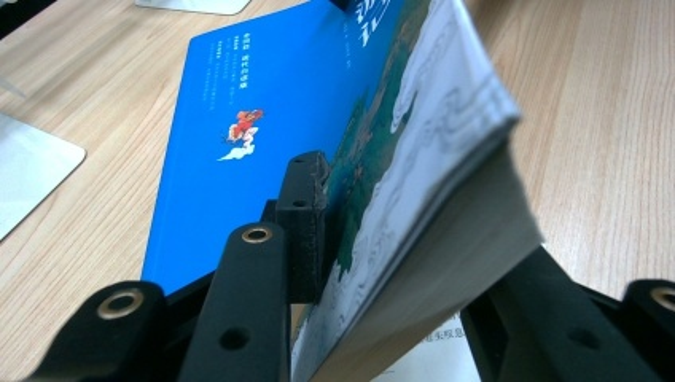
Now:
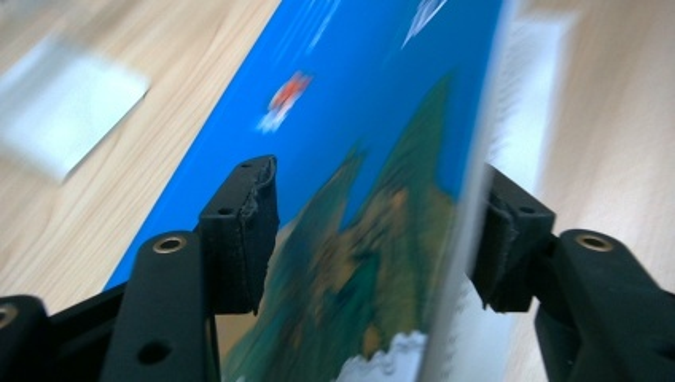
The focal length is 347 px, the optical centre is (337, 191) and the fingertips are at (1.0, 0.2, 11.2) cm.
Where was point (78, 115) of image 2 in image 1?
[11, 186]
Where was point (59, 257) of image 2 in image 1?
out of view
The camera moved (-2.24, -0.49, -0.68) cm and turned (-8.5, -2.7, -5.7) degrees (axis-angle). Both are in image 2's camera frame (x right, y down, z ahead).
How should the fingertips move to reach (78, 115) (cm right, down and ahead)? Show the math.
Same point in image 1: (11, 186)
Lens distortion: small
With the camera's turn undone = (11, 186) rotated by (8.5, 2.7, 5.7) degrees = (39, 104)
Parallax in x = 39 − 78 = -39 px
Pixels from centre = 39 − 337 = -298 px
Depth = (focal length × move right − pixels from centre × move ahead) / parallax = (347 × (-2.24) − (-298) × (-0.68)) / (-39) = (-777.28 − 202.64) / (-39) = -979.92 / (-39) = 25.1 cm
Right of the camera ≈ -19.0 cm
Down from the camera ≈ -5.6 cm
Offset = (right, down, depth) − fingertips = (-19.0, -5.6, 25.1) − (1.0, 0.2, 11.2) = (-20.0, -5.8, 13.9) cm
If I closed now, would that point be between the fingertips? no
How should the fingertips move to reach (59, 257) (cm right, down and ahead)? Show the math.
Same point in image 1: out of view, so can't triangulate
Depth by eye ≈ 19.9 cm
Right of the camera ≈ -16.1 cm
Down from the camera ≈ 3.8 cm
Offset = (right, down, depth) − fingertips = (-16.1, 3.8, 19.9) − (1.0, 0.2, 11.2) = (-17.1, 3.6, 8.7) cm
If I closed now, would that point be between the fingertips? no
